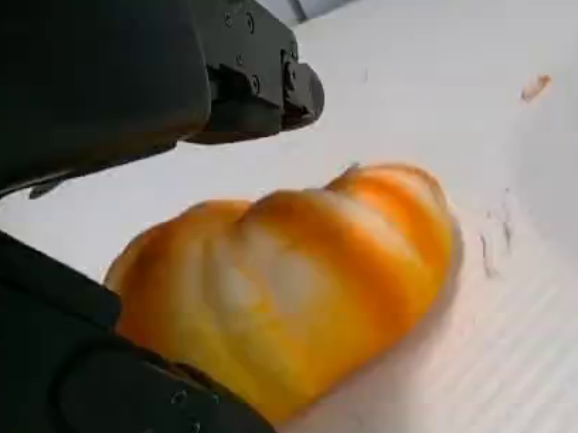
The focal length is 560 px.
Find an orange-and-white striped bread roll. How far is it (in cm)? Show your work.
Position in the image: (278, 292)
Opposite edges: (266, 197), (314, 398)
Size in the image = √((314 - 266)² + (398 - 197)²) = 207 px
True size ≈ 5.1 cm
Distance from the camera = focal length × true size / size in the image = 560 × 5.1 / 207 = 13.8 cm
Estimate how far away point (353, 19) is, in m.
0.40
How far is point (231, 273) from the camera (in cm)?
13.0
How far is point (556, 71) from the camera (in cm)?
21.1
